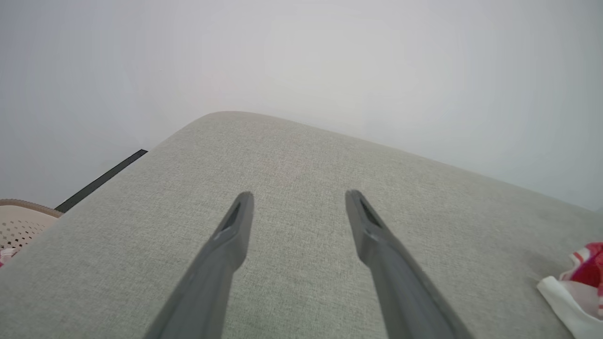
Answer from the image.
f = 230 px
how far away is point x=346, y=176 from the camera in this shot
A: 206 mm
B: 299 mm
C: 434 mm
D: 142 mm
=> B
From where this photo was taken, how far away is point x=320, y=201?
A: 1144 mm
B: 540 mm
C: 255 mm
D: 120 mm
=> C
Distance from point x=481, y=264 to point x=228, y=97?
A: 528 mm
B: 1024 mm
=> A
